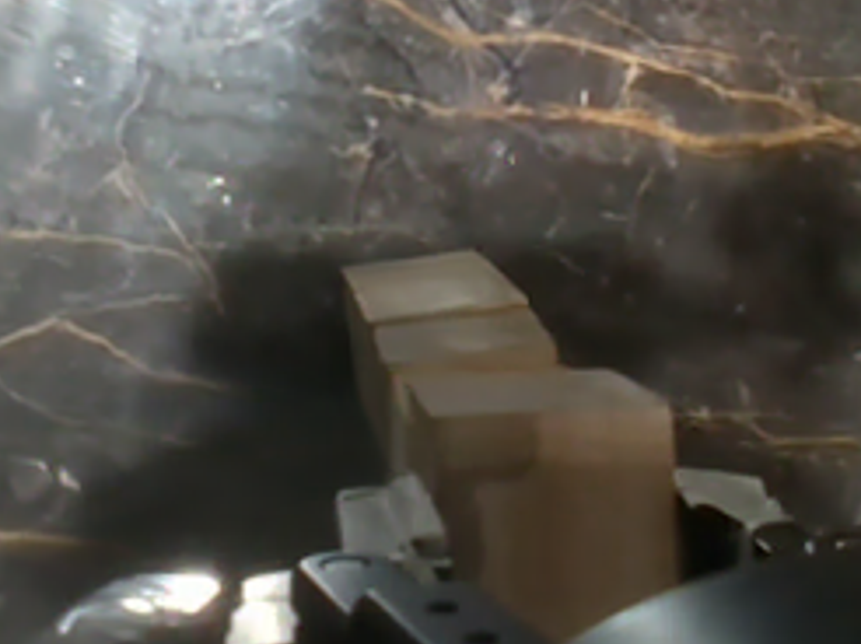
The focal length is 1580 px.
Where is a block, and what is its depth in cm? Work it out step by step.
Position in the image: (540, 446)
Edges: (442, 510), (672, 502)
Span in the image = √((672 - 442)² + (510 - 502)²) = 230 px
Physical span ≈ 2.8 cm
Depth = focal length · physical span / span in the image = 1580 · 2.8 / 230 = 19.2 cm
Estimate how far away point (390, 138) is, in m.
0.341
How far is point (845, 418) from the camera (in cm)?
35.0
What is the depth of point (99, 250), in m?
0.340
